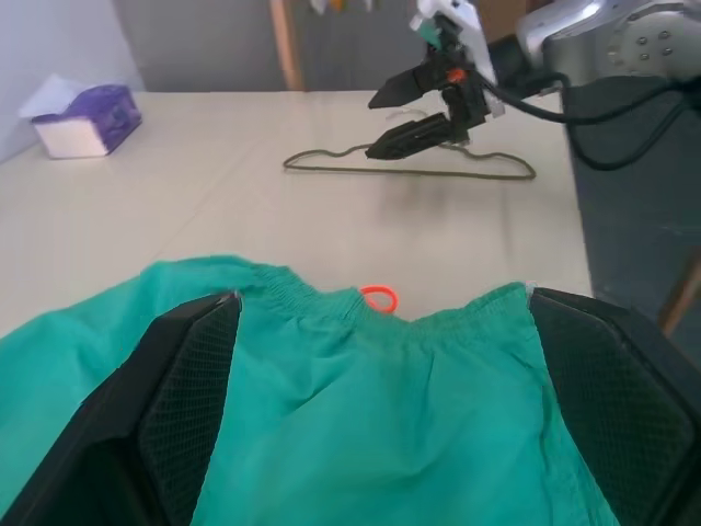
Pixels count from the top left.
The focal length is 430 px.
Operator: Tell me the distance between the camera and pixel (437,189). Report lengths in cm. Return JSON.
Robot: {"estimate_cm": 43.7}
Operator: Tell me how far into the scene pixel (433,224) sits, measured from the camera. Report lengths in cm. Return JSON.
Robot: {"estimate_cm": 39.4}
Operator: Can you measure pixel (177,299) to pixel (437,189) in cm? Return JSON.
Robot: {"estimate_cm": 26.7}
Operator: Compute the depth of pixel (39,117) in camera coordinates. Report lengths in cm. Return JSON.
Robot: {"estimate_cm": 59.7}
Operator: How much distance separates the camera from pixel (298,294) in cm? Return JSON.
Robot: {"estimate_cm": 32.0}
Operator: From pixel (433,224), how far is pixel (390,133) in cm? Return JSON.
Robot: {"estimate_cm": 8.9}
